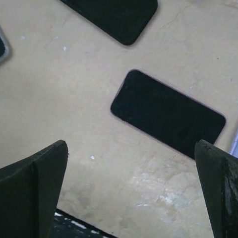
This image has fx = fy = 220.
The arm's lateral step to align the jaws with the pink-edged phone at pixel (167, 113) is 0.047 m to the right.
